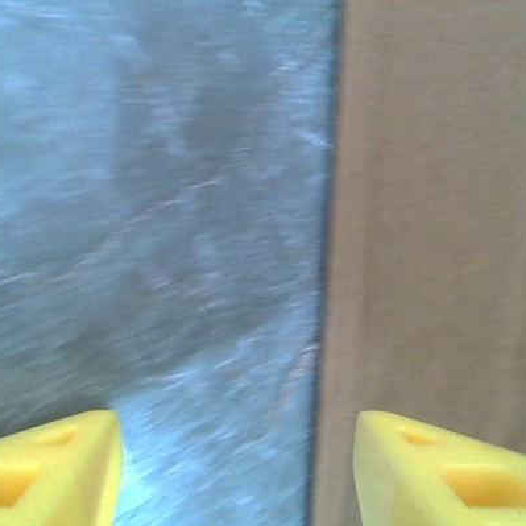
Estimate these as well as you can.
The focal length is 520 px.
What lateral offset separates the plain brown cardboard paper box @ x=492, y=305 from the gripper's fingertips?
7.9 cm to the right.
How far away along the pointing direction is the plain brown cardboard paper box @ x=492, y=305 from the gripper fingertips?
6.7 cm.
